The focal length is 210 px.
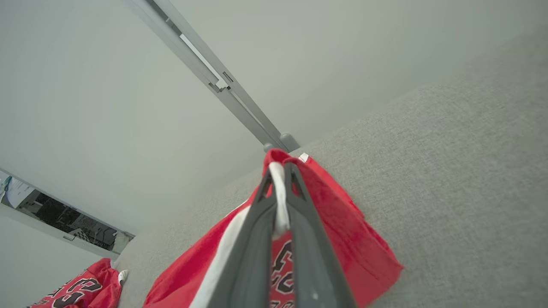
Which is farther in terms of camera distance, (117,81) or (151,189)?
(151,189)

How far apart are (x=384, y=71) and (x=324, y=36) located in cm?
19.3

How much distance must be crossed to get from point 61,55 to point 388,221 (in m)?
0.84

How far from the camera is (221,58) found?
0.56 meters

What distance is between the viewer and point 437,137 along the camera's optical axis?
0.744 feet

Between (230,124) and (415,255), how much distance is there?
0.60 metres

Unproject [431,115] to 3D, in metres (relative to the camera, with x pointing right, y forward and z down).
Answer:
(0.191, 0.252, -0.045)

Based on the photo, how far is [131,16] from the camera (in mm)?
499

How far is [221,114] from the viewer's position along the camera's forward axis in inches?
26.03

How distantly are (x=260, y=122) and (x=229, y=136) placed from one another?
0.12 m

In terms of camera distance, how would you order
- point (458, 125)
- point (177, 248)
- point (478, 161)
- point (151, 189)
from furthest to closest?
point (151, 189) > point (177, 248) > point (458, 125) > point (478, 161)

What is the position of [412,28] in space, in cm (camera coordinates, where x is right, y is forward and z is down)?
(33.5, 50.0, -30.1)

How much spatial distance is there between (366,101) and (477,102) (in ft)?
1.34

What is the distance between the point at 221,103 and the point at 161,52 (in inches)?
7.90

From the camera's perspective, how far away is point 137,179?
84.8 cm

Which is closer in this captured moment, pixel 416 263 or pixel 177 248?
pixel 416 263

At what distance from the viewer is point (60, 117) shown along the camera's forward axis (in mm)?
673

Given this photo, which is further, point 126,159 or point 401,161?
point 126,159

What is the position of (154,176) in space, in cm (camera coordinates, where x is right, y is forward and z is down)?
(-47.2, 83.7, 9.6)

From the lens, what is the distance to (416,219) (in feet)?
0.61

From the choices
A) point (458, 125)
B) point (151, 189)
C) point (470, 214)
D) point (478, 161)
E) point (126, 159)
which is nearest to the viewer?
point (470, 214)

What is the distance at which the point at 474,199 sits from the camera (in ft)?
0.55

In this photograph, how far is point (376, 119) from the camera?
1.029 feet
